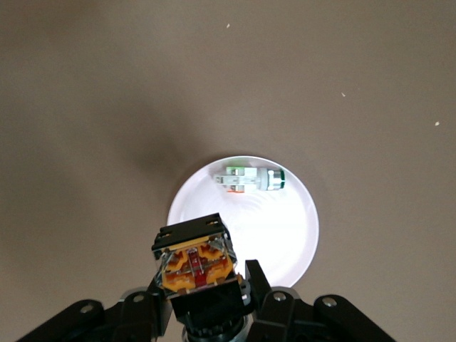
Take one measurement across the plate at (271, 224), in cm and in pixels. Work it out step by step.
Actual span ≈ 17.9 cm
Opposite edges: (194, 174), (313, 255)
Span in pixels = √((313 − 194)² + (255 − 174)²) = 144 px
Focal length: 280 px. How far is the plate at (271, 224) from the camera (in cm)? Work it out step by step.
Depth = focal length × actual span ÷ span in pixels = 280 × 17.9 ÷ 144 = 34.8 cm
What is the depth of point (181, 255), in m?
0.127
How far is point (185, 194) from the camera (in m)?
0.336
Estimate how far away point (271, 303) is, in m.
0.110
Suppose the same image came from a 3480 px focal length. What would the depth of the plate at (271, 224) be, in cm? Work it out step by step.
Depth = focal length × actual span ÷ span in pixels = 3480 × 17.9 ÷ 144 = 432.6 cm
